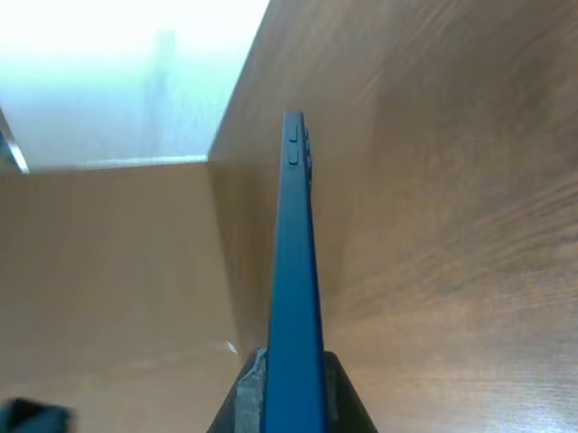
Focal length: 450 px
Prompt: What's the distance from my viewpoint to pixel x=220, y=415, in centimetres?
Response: about 6.5 cm

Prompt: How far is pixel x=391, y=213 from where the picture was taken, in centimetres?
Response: about 38.1 cm

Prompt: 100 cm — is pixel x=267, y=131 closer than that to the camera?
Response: yes

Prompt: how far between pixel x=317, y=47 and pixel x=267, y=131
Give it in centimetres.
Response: about 18.5 cm

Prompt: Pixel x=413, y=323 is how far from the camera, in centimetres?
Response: about 36.6 cm

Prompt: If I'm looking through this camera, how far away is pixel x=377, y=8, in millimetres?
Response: about 374 mm

